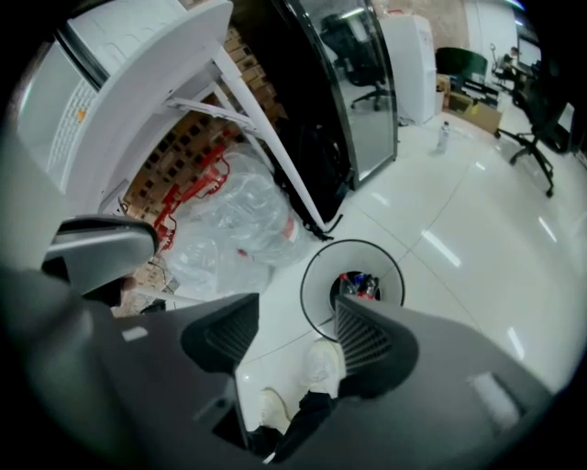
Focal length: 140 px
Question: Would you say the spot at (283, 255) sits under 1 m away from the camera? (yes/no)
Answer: yes

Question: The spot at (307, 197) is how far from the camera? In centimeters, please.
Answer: 48.3 cm

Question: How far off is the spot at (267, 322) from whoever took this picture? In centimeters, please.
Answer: 56.2 cm

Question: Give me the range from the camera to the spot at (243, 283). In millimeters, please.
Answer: 511 mm

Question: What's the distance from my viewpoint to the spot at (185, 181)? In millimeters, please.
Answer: 636 mm

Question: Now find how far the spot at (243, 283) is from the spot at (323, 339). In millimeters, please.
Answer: 380 mm

